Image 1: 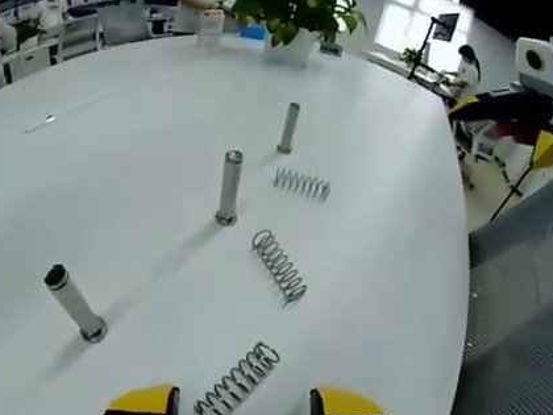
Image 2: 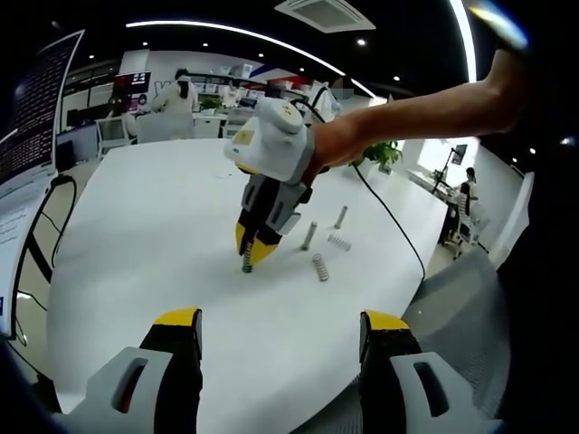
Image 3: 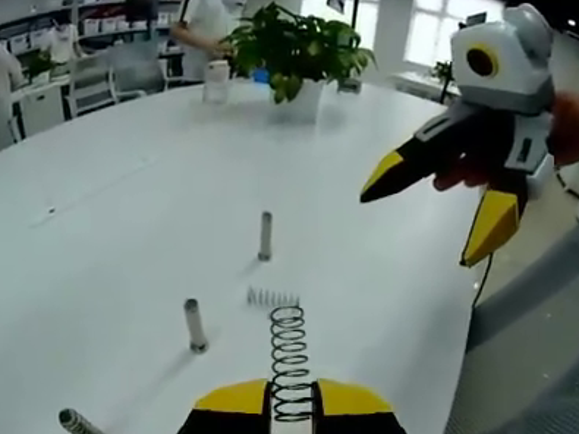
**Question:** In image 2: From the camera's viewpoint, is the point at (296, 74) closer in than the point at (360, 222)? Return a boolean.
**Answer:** false

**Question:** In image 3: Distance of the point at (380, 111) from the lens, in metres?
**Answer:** roughly 1.11 meters

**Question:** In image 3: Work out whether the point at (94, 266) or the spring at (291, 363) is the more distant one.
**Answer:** the point at (94, 266)

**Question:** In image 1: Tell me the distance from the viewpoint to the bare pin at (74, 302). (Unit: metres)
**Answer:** roughly 0.10 meters

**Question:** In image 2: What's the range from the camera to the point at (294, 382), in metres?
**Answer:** roughly 0.16 meters

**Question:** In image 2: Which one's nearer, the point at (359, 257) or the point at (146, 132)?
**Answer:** the point at (359, 257)

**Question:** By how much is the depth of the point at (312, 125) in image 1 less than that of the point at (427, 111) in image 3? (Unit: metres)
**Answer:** 0.88 meters

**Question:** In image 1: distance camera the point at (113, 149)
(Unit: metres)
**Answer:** roughly 0.26 meters

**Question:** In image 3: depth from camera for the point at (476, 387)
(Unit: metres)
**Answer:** roughly 0.25 meters

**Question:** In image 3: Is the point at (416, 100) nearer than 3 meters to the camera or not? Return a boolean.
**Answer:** true

